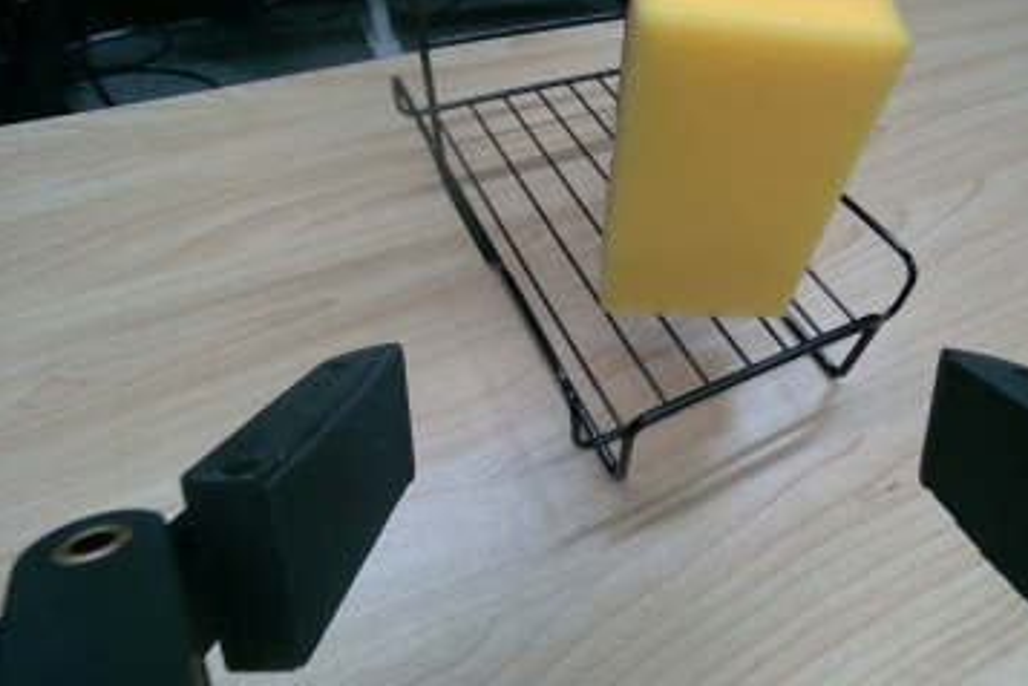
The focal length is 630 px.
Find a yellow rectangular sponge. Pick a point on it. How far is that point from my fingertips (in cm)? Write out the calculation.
Where the fingertips would meet: pixel (658, 382), depth ~ 11.4 cm
Yellow rectangular sponge: pixel (758, 73), depth ~ 15.7 cm
Forward = object depth - fingertip depth = 15.7 - 11.4 = 4.3 cm
Right of the fingertips ~ 2.9 cm
Down from the fingertips ~ -7.5 cm
Total distance = sqrt(forward**2 + right**2 + down**2) = sqrt(4.3**2 + 2.9**2 + (-7.5)**2) = 9.1 cm
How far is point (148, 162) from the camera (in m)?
0.306
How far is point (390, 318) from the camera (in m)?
0.264
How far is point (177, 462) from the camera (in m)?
0.219
